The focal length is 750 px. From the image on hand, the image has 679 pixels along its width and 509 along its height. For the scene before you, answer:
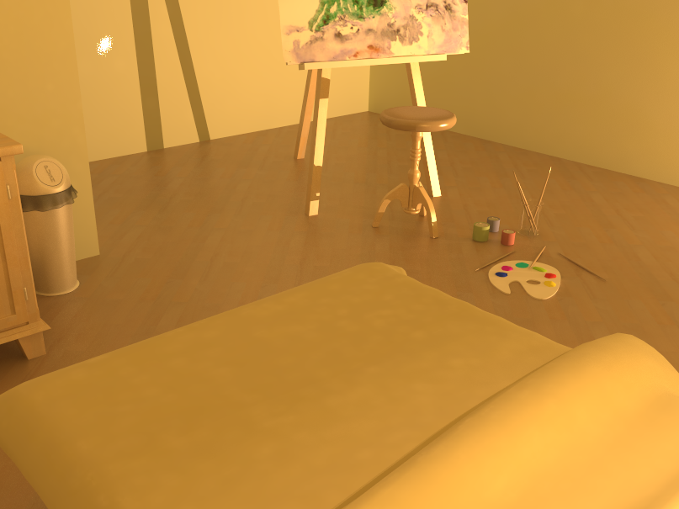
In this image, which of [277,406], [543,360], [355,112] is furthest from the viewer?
[355,112]

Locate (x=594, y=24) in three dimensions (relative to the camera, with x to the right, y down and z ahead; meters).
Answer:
(1.50, -1.35, 4.50)

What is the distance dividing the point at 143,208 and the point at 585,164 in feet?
8.94

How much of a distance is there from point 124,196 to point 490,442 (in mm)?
3097

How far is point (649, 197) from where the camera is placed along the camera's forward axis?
416cm

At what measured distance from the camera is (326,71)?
3.66 meters

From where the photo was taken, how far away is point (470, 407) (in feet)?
4.94

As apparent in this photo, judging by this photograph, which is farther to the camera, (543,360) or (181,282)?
(181,282)

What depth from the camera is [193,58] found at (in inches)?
191

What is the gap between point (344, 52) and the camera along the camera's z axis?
363 centimetres

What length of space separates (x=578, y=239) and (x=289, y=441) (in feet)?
8.26

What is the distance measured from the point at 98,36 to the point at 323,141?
5.43 feet

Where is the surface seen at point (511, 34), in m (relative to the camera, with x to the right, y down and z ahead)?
(1.11, -1.43, 4.93)

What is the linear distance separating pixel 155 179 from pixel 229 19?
1.35 metres

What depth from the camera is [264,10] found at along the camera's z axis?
5.11 metres

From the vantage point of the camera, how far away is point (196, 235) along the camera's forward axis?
11.4ft

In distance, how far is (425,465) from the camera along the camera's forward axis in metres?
1.23

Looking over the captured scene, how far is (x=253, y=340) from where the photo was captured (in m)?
1.73

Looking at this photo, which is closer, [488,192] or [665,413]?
[665,413]

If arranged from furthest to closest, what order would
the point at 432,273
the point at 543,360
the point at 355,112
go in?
1. the point at 355,112
2. the point at 432,273
3. the point at 543,360

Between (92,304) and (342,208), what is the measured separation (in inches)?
59.4

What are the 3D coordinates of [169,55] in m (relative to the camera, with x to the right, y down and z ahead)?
(-1.08, -1.26, 4.73)

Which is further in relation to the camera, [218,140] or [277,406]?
[218,140]
